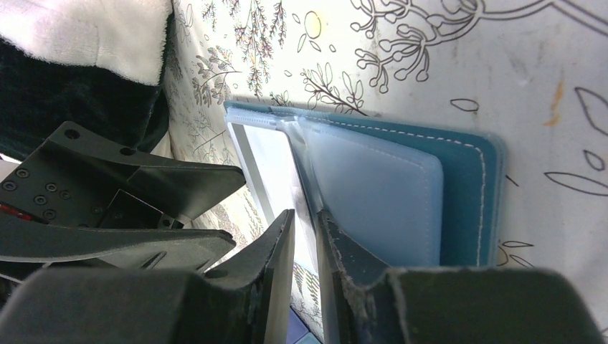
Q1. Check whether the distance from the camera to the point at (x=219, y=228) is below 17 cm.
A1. No.

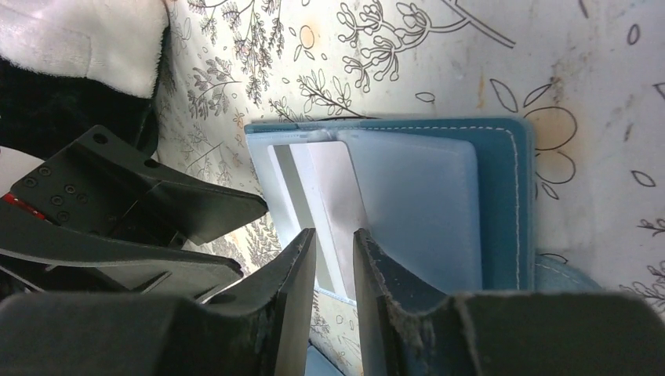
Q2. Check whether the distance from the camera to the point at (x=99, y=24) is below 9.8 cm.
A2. No.

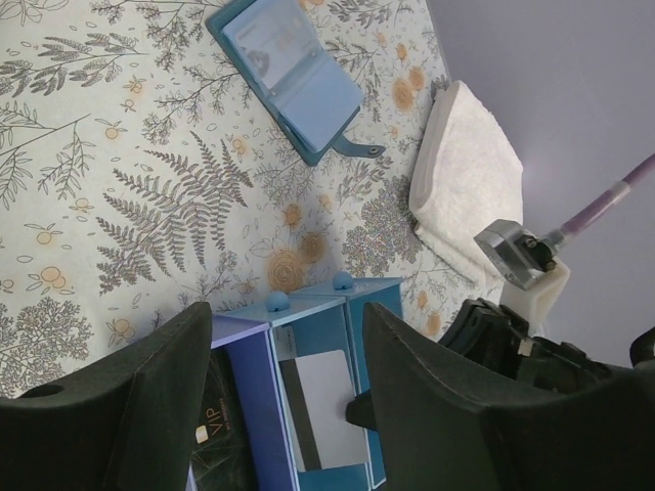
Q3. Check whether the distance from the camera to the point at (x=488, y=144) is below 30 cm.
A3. No.

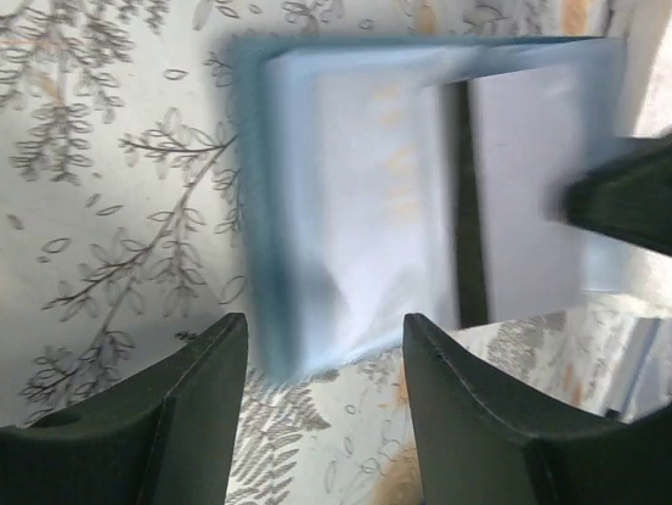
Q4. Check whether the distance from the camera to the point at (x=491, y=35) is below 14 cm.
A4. No.

